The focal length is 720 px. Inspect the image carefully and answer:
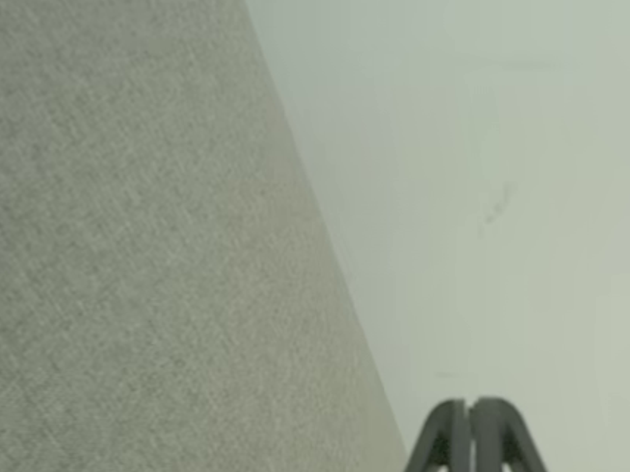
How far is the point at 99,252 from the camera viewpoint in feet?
0.66

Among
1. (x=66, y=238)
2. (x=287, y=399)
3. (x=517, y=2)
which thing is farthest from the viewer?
(x=517, y=2)

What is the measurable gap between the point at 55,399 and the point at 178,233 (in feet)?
0.24

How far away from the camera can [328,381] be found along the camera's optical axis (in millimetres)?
311

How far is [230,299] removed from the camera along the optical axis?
0.830 feet

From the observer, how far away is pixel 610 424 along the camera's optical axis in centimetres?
59.1

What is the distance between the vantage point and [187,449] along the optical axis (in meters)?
0.21

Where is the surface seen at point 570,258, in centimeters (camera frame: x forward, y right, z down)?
(55.2, 20.4, 1.6)

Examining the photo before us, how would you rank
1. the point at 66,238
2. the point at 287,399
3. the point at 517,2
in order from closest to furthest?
the point at 66,238
the point at 287,399
the point at 517,2

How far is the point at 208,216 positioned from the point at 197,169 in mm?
17

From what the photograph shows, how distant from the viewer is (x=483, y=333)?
59.9cm

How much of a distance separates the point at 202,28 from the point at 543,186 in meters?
0.33

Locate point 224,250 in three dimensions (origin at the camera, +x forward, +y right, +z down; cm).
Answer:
(25.8, -2.9, 0.5)

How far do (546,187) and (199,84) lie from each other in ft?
1.12

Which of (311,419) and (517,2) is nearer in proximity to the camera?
(311,419)

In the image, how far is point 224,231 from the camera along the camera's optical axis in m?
0.26

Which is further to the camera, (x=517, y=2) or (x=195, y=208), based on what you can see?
(x=517, y=2)

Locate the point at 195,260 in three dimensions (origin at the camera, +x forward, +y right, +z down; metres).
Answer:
(0.241, -0.036, 0.008)

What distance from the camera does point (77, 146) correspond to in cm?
20.7

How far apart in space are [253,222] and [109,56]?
0.08 metres

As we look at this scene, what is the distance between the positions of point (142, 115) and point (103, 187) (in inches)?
1.39

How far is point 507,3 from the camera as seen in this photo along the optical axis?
19.82 inches
